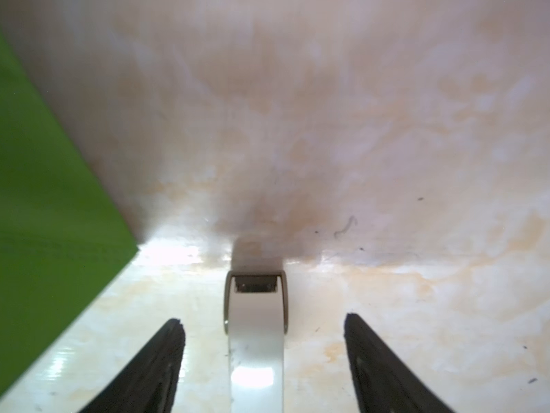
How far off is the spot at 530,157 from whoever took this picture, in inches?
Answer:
The camera is 4.3 in from the spot at 530,157.
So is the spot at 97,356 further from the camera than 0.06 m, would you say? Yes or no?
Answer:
Yes.
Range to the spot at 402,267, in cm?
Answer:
About 12.4 cm from the camera.
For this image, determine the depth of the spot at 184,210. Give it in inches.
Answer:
I'd say 4.2 in.
